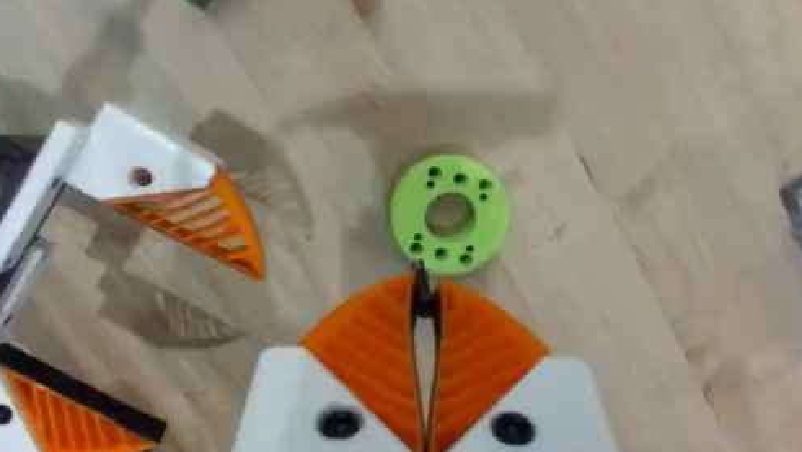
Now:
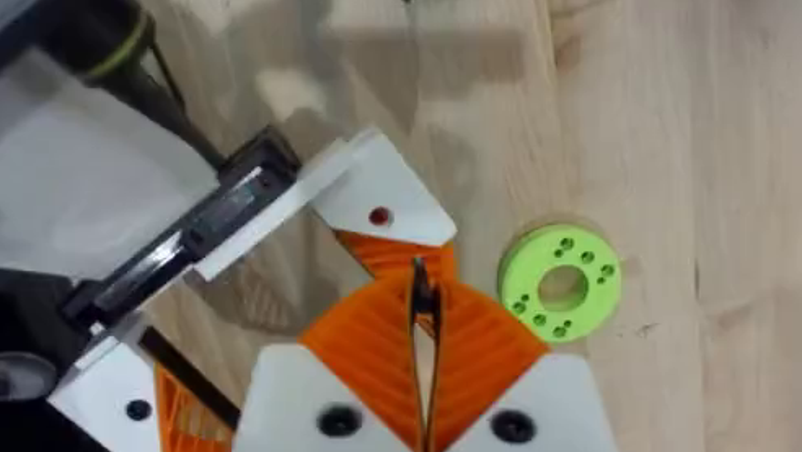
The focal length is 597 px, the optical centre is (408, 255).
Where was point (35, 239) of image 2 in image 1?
out of view
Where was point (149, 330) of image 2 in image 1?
[1, 345]
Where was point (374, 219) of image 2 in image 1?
[140, 181]
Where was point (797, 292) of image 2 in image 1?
[695, 146]
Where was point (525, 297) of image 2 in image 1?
[418, 236]
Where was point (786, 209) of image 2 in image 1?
[645, 69]
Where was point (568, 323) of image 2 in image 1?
[470, 249]
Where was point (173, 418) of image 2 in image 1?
[42, 418]
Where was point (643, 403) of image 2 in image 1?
[587, 307]
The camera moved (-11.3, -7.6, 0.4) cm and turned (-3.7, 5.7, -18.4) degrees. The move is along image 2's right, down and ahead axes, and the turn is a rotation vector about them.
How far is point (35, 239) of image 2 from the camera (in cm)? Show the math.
In image 1: out of view, so can't triangulate
Depth ≈ 16.6 cm
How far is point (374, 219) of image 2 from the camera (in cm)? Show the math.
In image 1: (140, 181)
Lens distortion: small
Without the rotation = (140, 181) rotated by (3.7, -5.7, 18.4) degrees = (108, 41)
Parallax in x = 108 − 374 = -266 px
Pixels from centre = 108 − 408 = -300 px
Depth = (focal length × move right − pixels from centre × move ahead) / parallax = (597 × (-11.3) − (-300) × 0.4) / (-266) = (-6746.1 − (-120)) / (-266) = -6626.1 / (-266) = 24.9 cm
